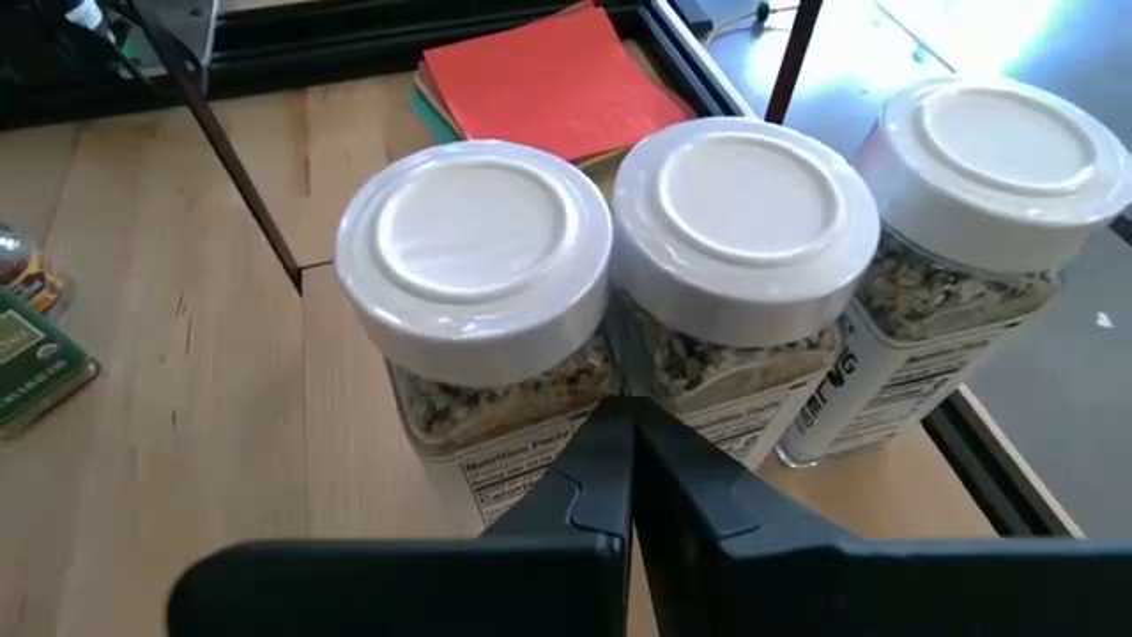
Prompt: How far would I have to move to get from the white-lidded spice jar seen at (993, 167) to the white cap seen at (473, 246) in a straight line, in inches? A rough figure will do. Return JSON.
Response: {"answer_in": 4}

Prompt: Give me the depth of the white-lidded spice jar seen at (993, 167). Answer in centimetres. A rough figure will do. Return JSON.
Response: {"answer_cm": 10}

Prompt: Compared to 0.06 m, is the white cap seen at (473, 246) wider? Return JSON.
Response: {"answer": false}

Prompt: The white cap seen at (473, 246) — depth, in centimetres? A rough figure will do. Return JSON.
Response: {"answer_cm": 9}

